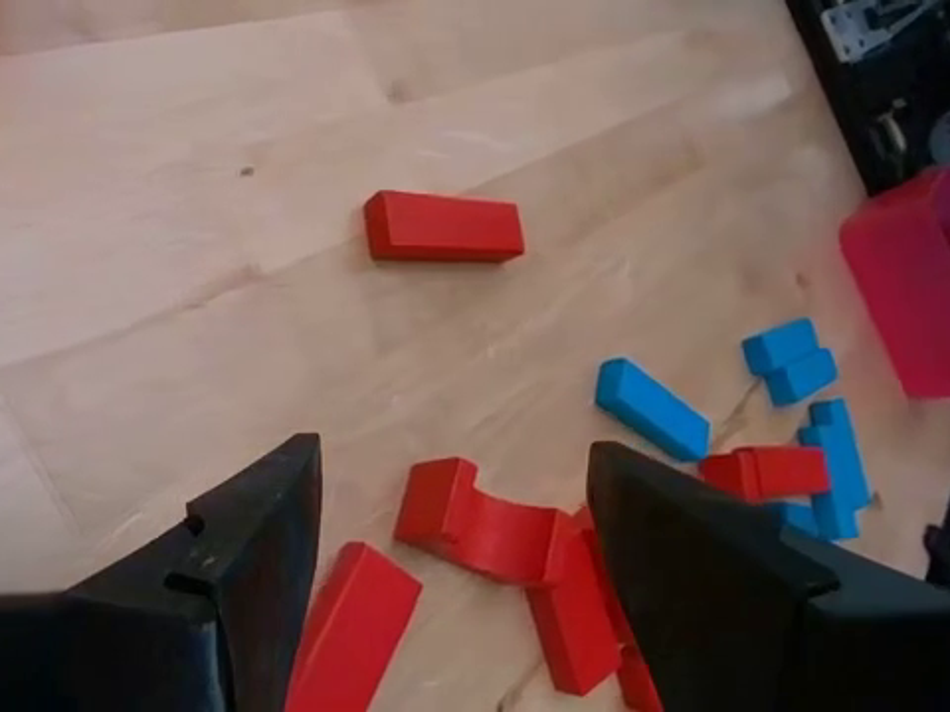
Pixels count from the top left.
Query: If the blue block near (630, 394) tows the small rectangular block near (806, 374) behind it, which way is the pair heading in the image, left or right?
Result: left
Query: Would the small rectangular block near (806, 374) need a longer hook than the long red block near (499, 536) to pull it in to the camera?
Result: yes
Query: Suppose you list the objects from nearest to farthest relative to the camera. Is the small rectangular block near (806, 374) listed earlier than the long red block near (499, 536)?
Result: no
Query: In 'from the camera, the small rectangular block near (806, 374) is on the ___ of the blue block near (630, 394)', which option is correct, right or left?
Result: right
